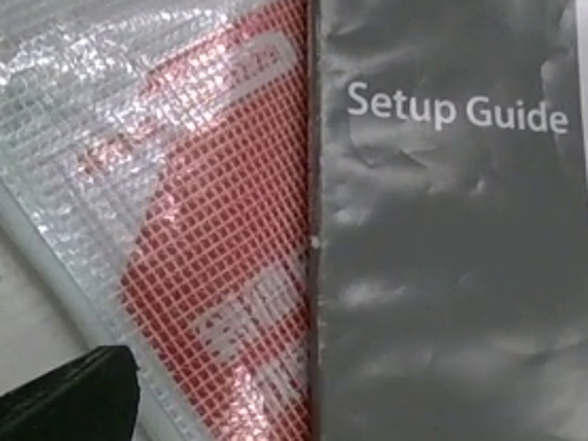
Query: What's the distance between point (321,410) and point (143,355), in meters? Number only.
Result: 0.048
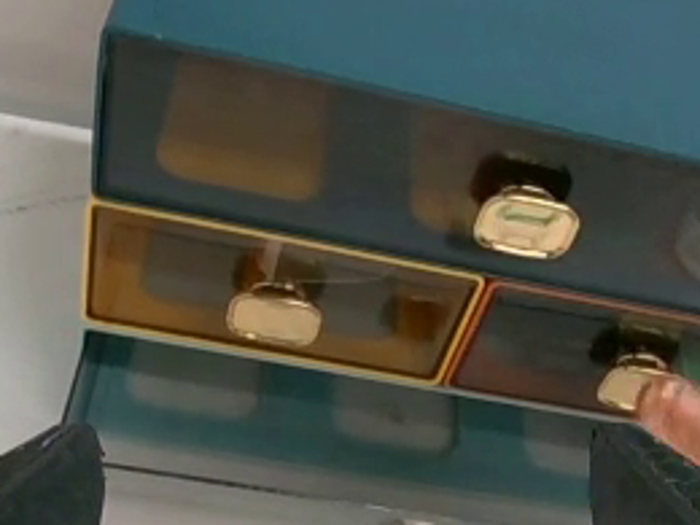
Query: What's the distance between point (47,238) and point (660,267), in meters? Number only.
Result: 0.347
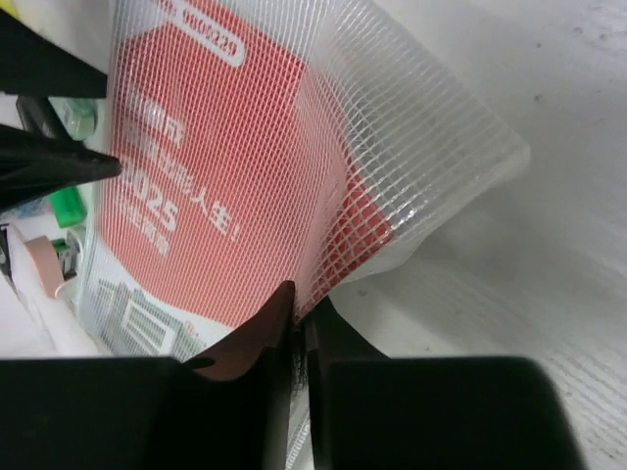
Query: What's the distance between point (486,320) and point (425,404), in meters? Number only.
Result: 0.110
